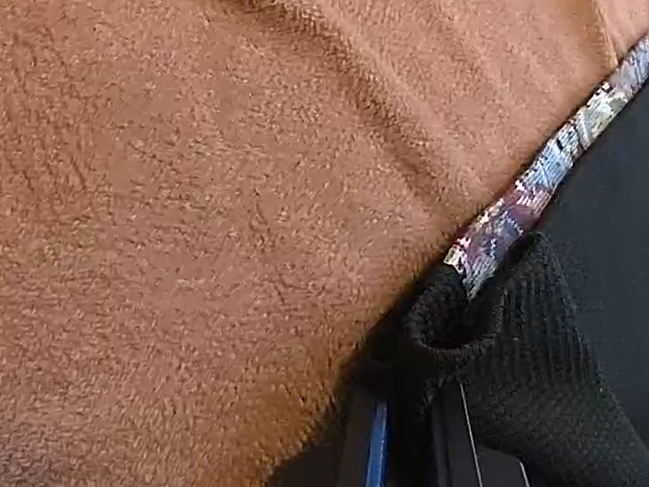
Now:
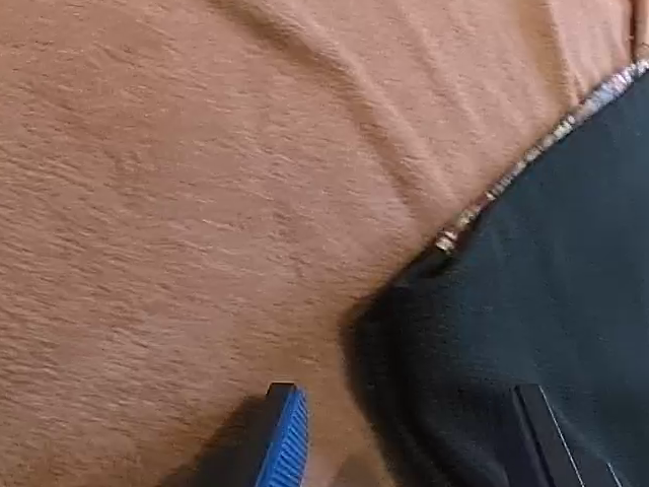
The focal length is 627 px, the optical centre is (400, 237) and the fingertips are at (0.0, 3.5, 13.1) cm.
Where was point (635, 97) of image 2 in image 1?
out of view
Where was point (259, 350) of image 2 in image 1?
[233, 403]
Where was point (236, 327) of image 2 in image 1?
[199, 377]
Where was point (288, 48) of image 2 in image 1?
[259, 10]
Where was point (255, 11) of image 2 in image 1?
out of view
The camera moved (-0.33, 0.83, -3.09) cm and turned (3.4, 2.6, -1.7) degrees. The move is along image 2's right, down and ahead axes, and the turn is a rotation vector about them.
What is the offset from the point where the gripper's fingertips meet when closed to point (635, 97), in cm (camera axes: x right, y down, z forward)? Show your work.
Same point in image 1: out of view, so can't triangulate
Depth by eye ~ 28.6 cm
Right of the camera ~ 11.5 cm
Down from the camera ~ -6.8 cm
Offset = (right, down, depth) - fingertips = (11.5, -6.8, 28.6) - (0.0, 3.5, 13.1) = (11.5, -10.3, 15.5) cm
Between the fingers? no
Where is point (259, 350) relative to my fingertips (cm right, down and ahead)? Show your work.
Same point in image 1: (233, 403)
Lens distortion: small
With the camera's turn undone = (233, 403) rotated by (-3.4, -2.6, 1.7) degrees = (193, 440)
Disparity in y = 440 - 350 = 90 px
Pixels from centre = 440 - 237 = 203 px
Depth = (focal length * move down - pixels from centre * move ahead) / disparity = (627 * 0.83 - 203 * (-3.09)) / 90 = (520.41 - (-627.27)) / 90 = 1147.68 / 90 = 12.8 cm
Right of the camera ~ -3.0 cm
Down from the camera ~ 2.4 cm
Offset = (right, down, depth) - fingertips = (-3.0, 2.4, 12.8) - (0.0, 3.5, 13.1) = (-3.0, -1.1, -0.3) cm
Between the fingers? maybe
